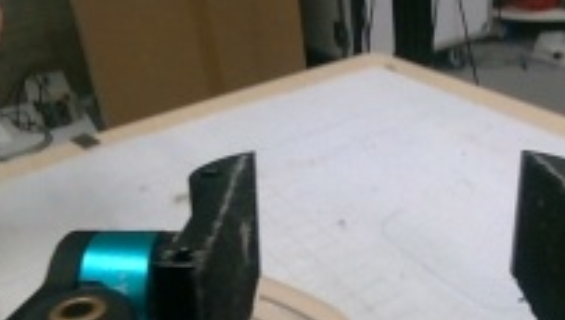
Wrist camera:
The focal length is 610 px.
1. Quick one: the surface at (212,260) nearer the lens than the surface at (485,262)?
Yep
2. When you look at this picture and think about how far things are from the camera, which would you say is nearer, the surface at (190,268) or the surface at (129,93)?
surface at (190,268)
3. How much is the distance from the surface at (212,260) to the surface at (485,262) in m? Leave out the unit.
0.373
4. Who's farther from the camera here, the surface at (132,176) or the surface at (62,299)?
surface at (132,176)
5. Does the surface at (485,70) sit beyond the 1.3m mark from the camera?
Yep
6. Q: distance between the surface at (129,93) and the surface at (132,176) in m? Leave out the unit.
1.532
7. I want to know how far the surface at (485,70) is from the surface at (190,268). Use m. Leave out the unit.
2.660
